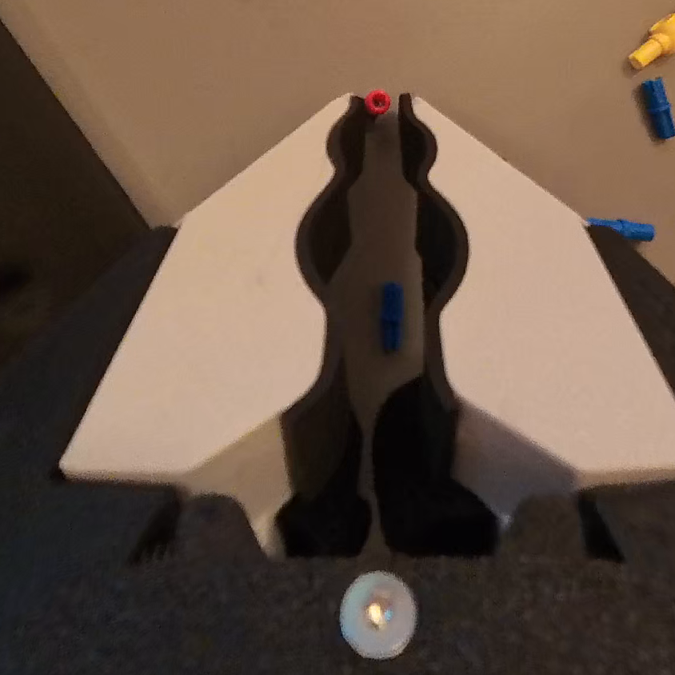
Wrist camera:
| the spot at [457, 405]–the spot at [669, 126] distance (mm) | 120 |
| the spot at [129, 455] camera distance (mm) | 72 |
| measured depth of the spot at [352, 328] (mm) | 161 |
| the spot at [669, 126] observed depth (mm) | 149 |
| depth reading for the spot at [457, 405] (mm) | 73 |
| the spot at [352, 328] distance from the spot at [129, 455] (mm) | 94 |
